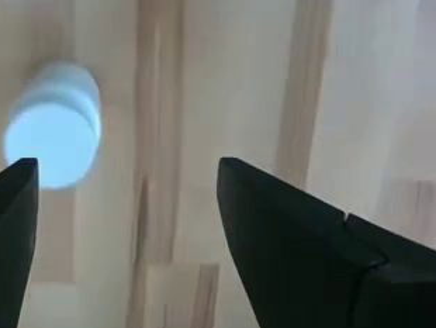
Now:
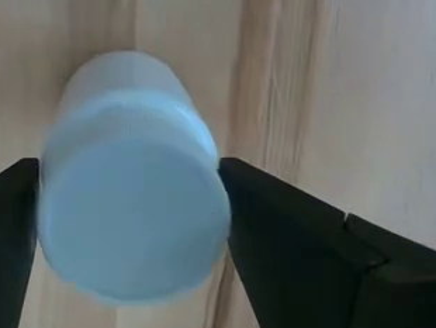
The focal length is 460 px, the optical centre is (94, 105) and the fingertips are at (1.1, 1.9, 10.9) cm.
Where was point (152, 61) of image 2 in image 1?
[81, 71]
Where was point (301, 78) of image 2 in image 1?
[176, 84]
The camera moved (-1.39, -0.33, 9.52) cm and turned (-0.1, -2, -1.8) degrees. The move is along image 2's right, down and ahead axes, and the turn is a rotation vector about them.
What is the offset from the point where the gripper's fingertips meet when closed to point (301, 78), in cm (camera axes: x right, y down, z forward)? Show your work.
In image 1: (176, 84)
Lens distortion: small
With the camera's turn undone = (176, 84) rotated by (0.1, 2, 1.8) degrees = (193, 86)
Parallax in x = 193 − 301 = -108 px
Pixels from centre = 193 − 94 = 99 px
Depth = (focal length × move right − pixels from centre × move ahead) ÷ parallax = (460 × (-1.39) − 99 × 9.52) ÷ (-108) = (-639.4 − 942.48) ÷ (-108) = -1581.88 ÷ (-108) = 14.6 cm
Right of the camera = (x − centre x) × depth ÷ focal length = (301 − 94) × 14.6 ÷ 460 = 6.6 cm
Down from the camera = (y − centre y) × depth ÷ focal length = (78 − 105) × 14.6 ÷ 460 = -0.9 cm
Offset = (right, down, depth) − fingertips = (6.6, -0.9, 14.6) − (1.1, 1.9, 10.9) = (5.5, -2.8, 3.7) cm
Between the fingers? no
